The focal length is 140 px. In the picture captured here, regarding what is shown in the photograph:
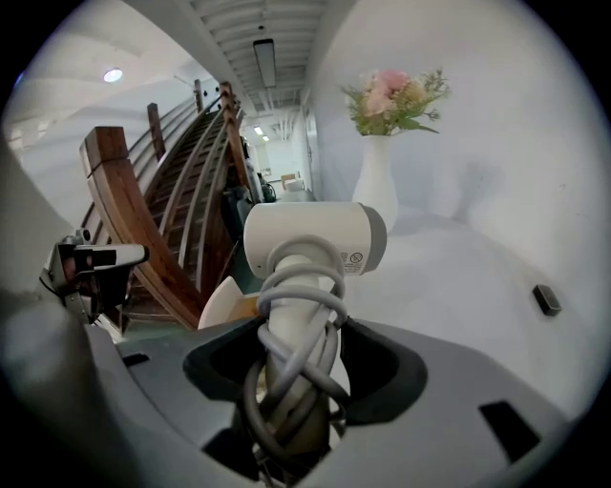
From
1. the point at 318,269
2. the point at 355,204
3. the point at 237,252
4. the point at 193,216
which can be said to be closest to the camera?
the point at 318,269

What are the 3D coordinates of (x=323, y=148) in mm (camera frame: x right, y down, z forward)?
(277, -1406, 1775)

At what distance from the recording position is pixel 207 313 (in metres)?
0.27

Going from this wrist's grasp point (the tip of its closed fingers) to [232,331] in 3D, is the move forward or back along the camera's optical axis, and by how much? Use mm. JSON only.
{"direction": "back", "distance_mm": 44}

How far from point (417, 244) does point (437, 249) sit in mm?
45

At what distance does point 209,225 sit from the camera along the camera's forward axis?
3.846 ft

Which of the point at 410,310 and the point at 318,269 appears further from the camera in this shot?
the point at 410,310

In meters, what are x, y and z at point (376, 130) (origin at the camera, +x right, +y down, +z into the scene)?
(0.118, -0.191, 0.179)

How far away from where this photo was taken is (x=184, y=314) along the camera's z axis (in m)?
0.62

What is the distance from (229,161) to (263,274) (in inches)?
92.44

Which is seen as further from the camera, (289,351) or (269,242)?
(269,242)

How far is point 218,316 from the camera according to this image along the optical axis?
28.9cm

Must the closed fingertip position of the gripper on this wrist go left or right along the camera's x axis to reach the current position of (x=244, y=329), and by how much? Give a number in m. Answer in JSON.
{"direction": "left", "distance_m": 0.024}

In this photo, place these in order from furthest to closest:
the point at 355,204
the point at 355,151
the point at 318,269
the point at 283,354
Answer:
the point at 355,151
the point at 355,204
the point at 318,269
the point at 283,354

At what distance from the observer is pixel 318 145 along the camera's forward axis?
1.97m

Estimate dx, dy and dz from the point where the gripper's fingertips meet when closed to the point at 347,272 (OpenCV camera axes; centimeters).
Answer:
(4.1, -3.4, 0.3)

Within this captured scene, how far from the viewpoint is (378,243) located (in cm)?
10.3

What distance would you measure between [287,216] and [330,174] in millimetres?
1904

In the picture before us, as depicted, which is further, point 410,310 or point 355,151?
point 355,151

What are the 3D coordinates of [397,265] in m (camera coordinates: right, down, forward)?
(0.162, 0.030, 0.221)

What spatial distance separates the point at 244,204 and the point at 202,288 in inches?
48.60

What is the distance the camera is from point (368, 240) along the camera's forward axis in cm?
10.1

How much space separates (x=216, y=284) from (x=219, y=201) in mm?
889

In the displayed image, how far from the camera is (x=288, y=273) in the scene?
0.284ft

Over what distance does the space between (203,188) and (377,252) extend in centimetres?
134.8

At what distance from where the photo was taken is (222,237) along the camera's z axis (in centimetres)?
142.0

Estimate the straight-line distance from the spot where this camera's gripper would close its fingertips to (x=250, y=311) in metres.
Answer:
0.36
